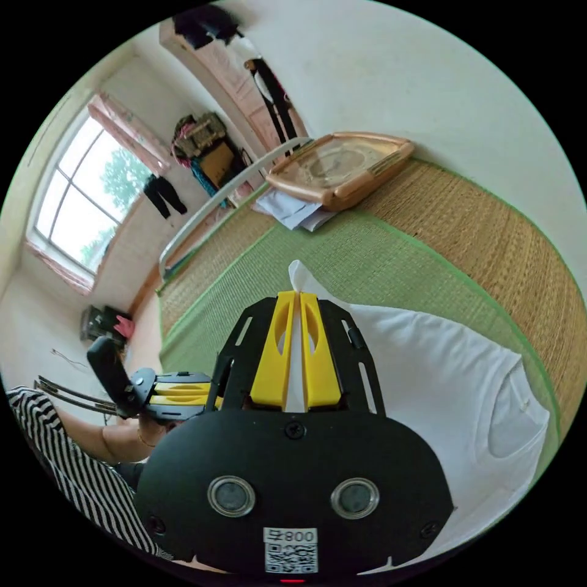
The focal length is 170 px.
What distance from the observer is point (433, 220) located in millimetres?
291

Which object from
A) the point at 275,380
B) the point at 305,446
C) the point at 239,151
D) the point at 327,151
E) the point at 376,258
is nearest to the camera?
the point at 305,446

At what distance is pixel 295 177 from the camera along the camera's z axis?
500mm

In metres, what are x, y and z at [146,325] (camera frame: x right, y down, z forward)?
(-2.711, 0.512, 2.385)

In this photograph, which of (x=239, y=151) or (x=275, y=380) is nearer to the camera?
(x=275, y=380)

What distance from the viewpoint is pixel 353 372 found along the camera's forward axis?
6.8cm

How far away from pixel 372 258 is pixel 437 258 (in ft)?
0.45

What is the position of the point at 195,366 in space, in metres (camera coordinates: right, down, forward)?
(-0.293, 0.203, 0.430)

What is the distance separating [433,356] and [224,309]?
0.50 meters

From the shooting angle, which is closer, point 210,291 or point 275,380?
point 275,380

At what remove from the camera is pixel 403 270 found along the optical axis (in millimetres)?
292

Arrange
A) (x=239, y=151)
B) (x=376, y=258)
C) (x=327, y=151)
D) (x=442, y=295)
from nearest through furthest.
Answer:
1. (x=442, y=295)
2. (x=376, y=258)
3. (x=327, y=151)
4. (x=239, y=151)

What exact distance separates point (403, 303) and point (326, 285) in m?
0.16

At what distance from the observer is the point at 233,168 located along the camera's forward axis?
1.78 metres

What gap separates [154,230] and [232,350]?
356.6 centimetres

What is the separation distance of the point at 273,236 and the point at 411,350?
458mm

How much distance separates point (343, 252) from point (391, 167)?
287 mm

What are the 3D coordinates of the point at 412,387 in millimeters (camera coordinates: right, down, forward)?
(181, 141, 209)

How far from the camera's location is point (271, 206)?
54.5 cm

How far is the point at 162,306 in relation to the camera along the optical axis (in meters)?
0.65

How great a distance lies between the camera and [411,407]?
0.20 metres

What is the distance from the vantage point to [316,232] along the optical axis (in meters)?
0.43
